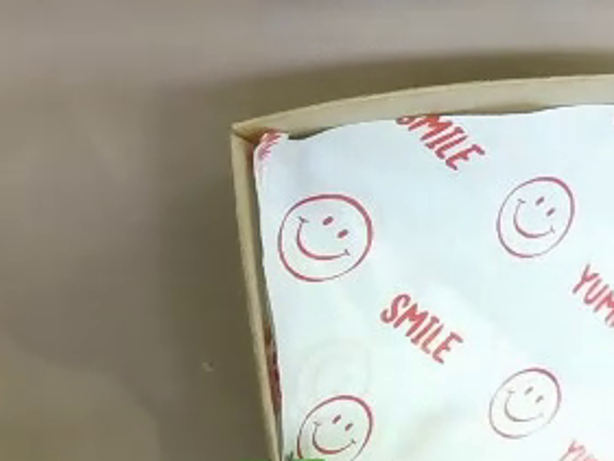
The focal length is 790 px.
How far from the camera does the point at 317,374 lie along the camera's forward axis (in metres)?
0.153

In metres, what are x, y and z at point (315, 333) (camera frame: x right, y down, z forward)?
(0.002, 0.020, 0.150)

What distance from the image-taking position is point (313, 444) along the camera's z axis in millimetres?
157

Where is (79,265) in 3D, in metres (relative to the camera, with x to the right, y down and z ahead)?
(-0.045, 0.007, 0.152)

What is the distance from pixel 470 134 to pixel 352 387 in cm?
5.5

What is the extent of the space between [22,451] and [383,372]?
0.266ft

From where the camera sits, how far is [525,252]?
0.506ft

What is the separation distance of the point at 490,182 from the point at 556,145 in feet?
0.050

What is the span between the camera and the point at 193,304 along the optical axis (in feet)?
0.516

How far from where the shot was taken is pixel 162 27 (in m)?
0.140

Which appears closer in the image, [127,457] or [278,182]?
[278,182]

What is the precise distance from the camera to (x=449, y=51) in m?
0.148

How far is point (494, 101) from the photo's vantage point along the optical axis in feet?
0.448

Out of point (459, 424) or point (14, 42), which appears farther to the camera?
point (459, 424)

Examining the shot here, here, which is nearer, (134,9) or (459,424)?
(134,9)

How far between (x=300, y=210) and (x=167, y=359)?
4.4cm

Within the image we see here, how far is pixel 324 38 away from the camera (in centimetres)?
14.4
